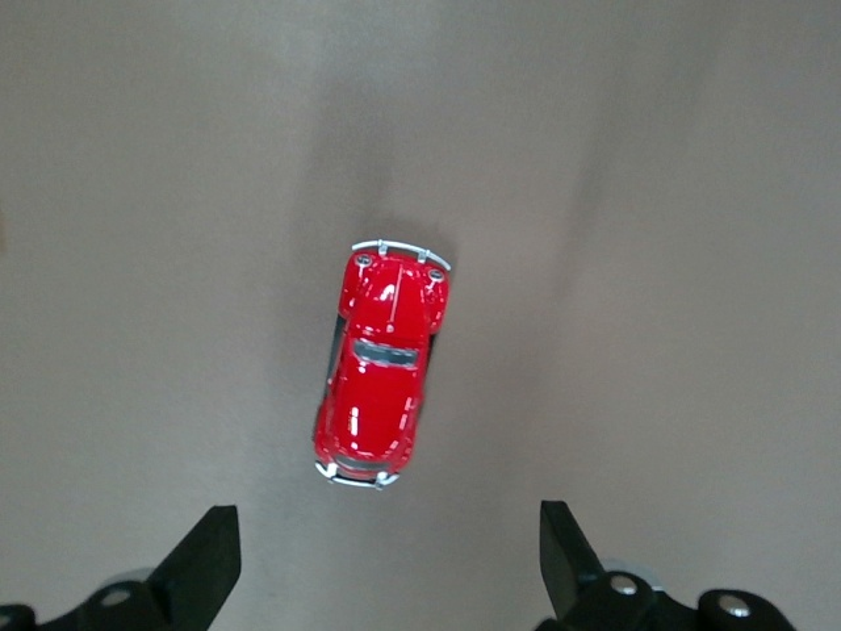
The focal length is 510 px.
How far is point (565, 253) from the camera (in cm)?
23.8
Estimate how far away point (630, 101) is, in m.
0.223
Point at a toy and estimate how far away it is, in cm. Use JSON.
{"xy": [381, 381], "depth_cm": 21.2}
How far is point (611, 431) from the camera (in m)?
0.264
